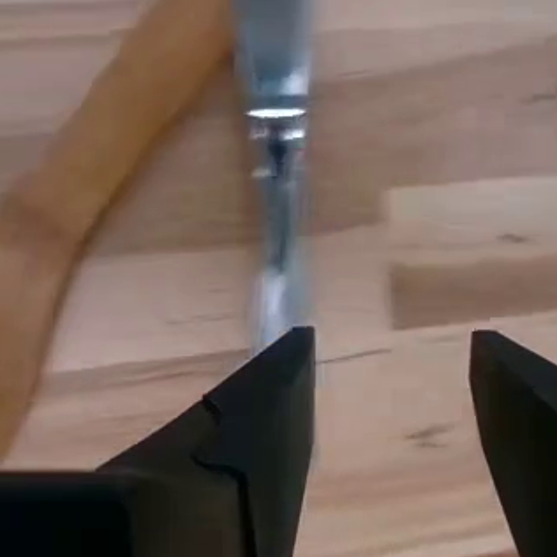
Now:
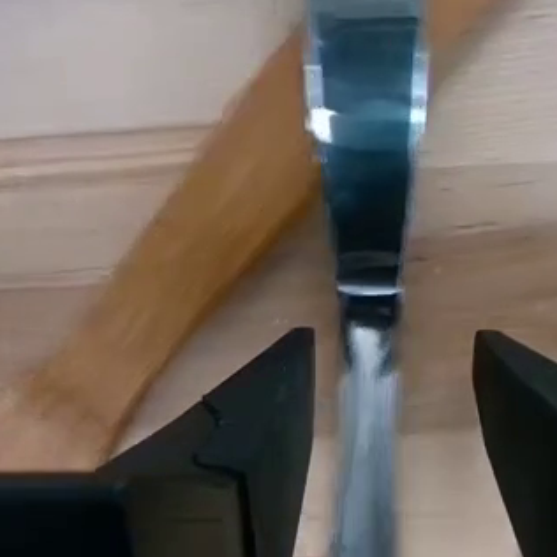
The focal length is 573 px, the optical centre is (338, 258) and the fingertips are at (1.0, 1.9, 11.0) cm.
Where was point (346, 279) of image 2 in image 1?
[262, 109]
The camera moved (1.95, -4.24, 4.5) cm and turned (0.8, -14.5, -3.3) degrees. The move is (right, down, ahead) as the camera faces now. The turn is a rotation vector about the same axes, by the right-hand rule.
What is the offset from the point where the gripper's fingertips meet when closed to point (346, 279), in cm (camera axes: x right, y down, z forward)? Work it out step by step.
In image 1: (262, 109)
Lens distortion: small
Without the rotation = (262, 109) rotated by (-0.8, 14.5, 3.3) degrees = (416, 118)
Disparity in y = 118 - 279 = -161 px
Pixels from centre = 118 - 258 = -140 px
Depth = (focal length × move down - pixels from centre × move ahead) / disparity = (573 × (-4.24) - (-140) × 4.5) / (-161) = (-2429.52 - (-630)) / (-161) = -1799.52 / (-161) = 11.2 cm
Right of the camera = (x - centre x) × depth / focal length = (346 - 338) × 11.2 / 573 = 0.2 cm
Down from the camera = (y - centre y) × depth / focal length = (279 - 258) × 11.2 / 573 = 0.4 cm
Offset = (right, down, depth) - fingertips = (0.2, 0.4, 11.2) - (1.0, 1.9, 11.0) = (-0.8, -1.5, 0.2) cm
Would the fingertips close on that exact spot? maybe
